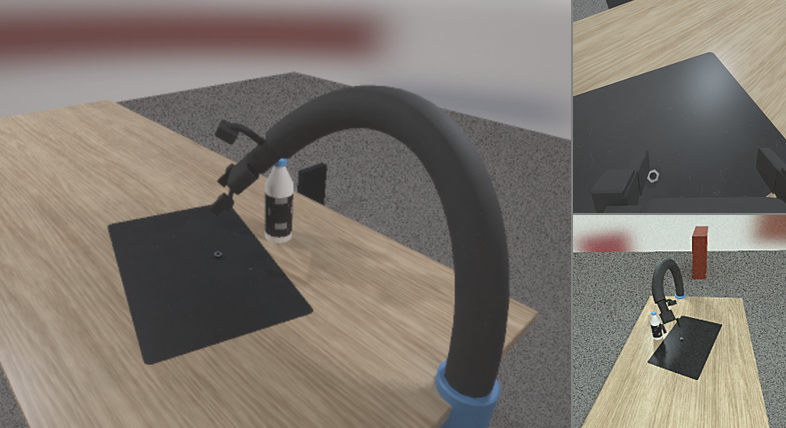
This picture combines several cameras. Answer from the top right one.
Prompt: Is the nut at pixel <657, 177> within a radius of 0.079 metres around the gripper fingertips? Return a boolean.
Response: False

